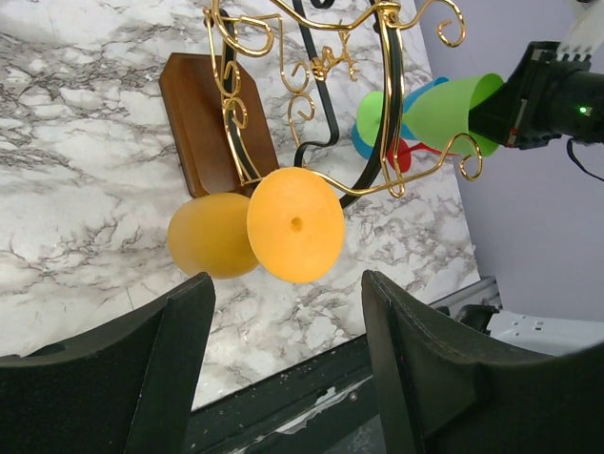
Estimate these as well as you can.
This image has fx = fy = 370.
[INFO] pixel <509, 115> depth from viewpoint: 38.3 centimetres
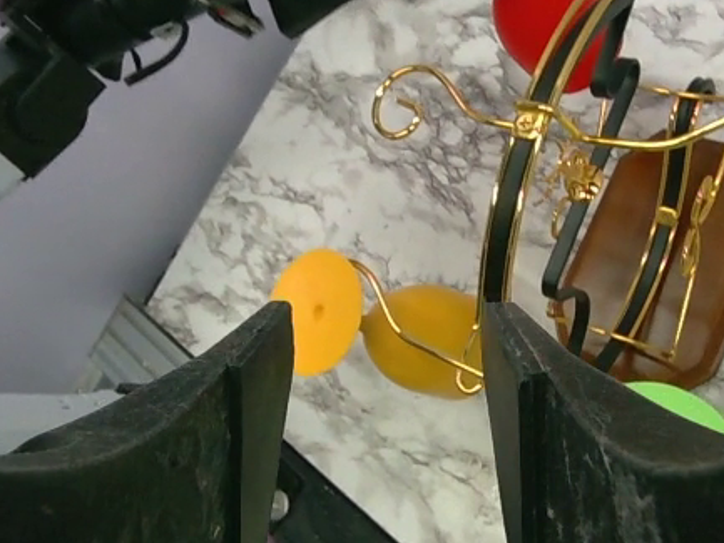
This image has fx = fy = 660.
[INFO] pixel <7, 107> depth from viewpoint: 40.8 centimetres
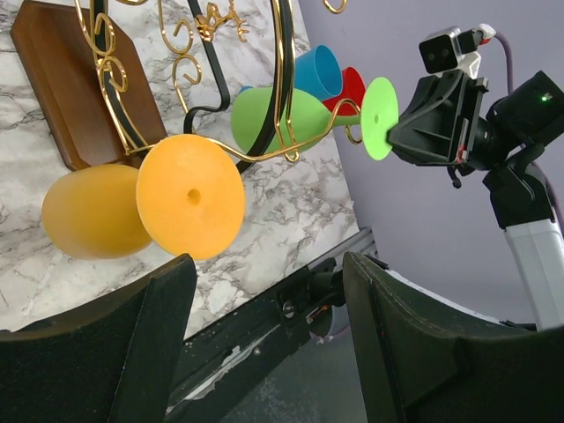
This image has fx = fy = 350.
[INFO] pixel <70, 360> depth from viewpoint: 6.1 centimetres
